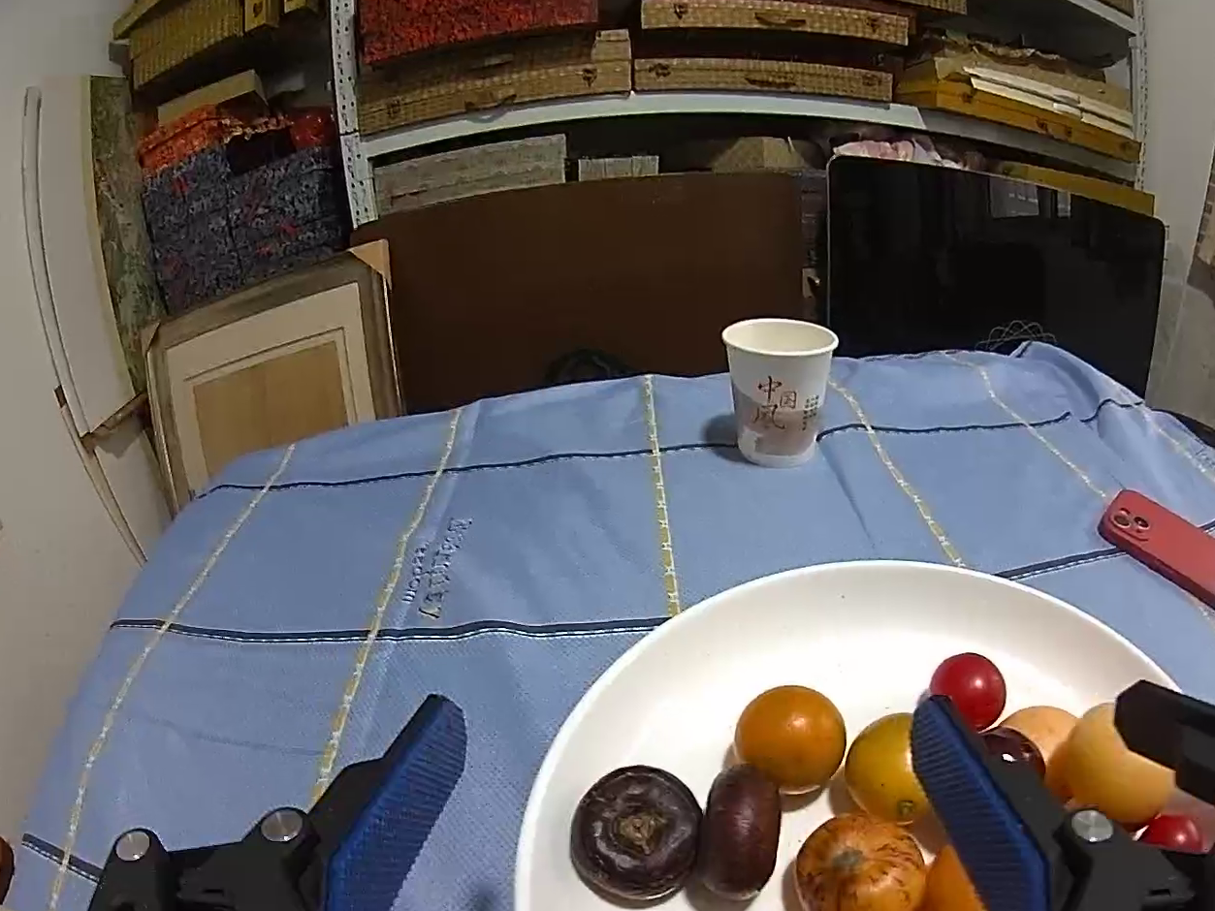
Q: If a robot asked for the item further left, in the camera's view, chose wrongly, which did it take, the paper cup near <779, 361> or the red phone?
A: the red phone
Q: Is a leftward sweep from the image centre the one that risks meeting the white plate near <865, 632>?
A: no
Q: If the lens is focused on the red phone, should I tell the photographer to turn the focus nearer or farther to sharpen the fruit near <859, 872>?
A: nearer
Q: A robot computes the horizontal offset from the paper cup to the red phone in image pixels, with x increasing rightward. Is that offset positive or negative?
A: positive
